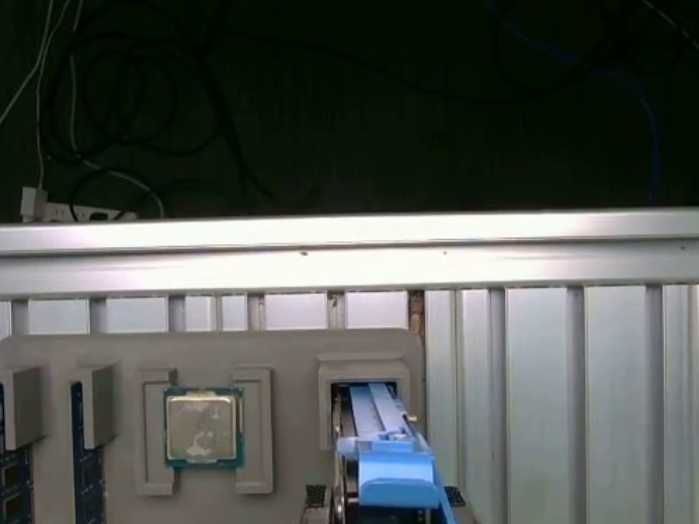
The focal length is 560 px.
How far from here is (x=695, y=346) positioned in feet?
0.908

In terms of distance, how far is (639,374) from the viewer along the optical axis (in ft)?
0.906

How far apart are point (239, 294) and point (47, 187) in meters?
1.027

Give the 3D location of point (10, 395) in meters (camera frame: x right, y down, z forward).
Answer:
(-0.152, 0.060, 0.244)

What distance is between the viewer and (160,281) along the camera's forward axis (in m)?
0.277

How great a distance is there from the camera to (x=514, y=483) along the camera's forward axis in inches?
10.77

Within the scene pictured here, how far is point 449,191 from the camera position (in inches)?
44.36

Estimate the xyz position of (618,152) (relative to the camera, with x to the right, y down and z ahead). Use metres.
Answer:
(0.544, -0.220, 1.135)

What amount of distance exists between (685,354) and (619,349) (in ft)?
0.111

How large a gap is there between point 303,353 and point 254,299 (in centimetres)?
3.7

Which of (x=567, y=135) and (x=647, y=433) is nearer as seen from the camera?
(x=647, y=433)

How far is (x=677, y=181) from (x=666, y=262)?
3.309 ft

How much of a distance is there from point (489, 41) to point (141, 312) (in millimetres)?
1051

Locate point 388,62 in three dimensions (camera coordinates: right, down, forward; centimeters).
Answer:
(7.7, -39.6, 113.3)

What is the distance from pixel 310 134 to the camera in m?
1.127

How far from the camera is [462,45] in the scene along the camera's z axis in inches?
44.70

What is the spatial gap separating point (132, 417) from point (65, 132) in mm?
1043

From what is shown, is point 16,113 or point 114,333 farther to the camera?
point 16,113

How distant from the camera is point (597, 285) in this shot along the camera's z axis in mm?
278

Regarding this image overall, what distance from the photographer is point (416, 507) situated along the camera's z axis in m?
0.127
